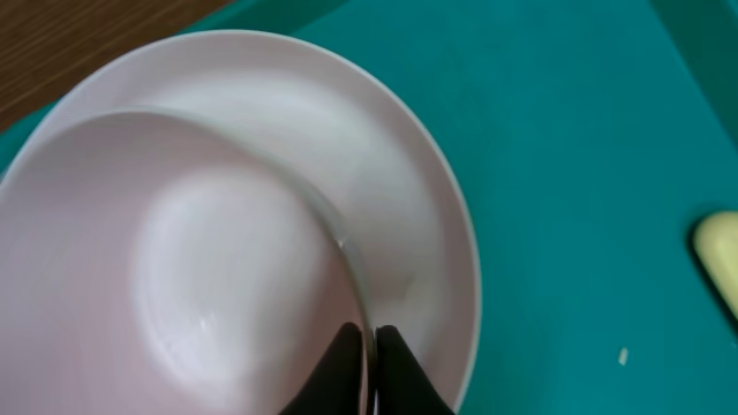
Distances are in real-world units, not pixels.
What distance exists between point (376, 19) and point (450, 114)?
5.2 centimetres

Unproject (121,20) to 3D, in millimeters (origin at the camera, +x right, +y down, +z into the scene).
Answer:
(-118, -90, 176)

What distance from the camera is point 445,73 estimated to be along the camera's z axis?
15.4 cm

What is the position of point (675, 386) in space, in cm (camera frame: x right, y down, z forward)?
(11.2, 6.5, 13.6)

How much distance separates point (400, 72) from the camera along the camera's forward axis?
156mm

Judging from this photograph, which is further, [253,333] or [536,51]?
[536,51]

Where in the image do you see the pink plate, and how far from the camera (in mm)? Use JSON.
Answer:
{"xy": [421, 196], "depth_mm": 139}

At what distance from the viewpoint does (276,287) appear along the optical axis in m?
0.12

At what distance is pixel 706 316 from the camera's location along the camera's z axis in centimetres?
13.6

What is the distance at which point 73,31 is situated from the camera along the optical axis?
0.18 metres

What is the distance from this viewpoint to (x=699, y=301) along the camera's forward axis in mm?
136

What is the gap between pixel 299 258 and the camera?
122 millimetres

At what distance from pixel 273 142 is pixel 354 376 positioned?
0.10 metres

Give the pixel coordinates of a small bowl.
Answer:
(186,265)

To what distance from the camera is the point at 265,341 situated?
0.12 metres

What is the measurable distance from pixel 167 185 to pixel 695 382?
20.0cm

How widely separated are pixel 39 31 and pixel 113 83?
85 mm

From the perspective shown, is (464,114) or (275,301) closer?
(275,301)
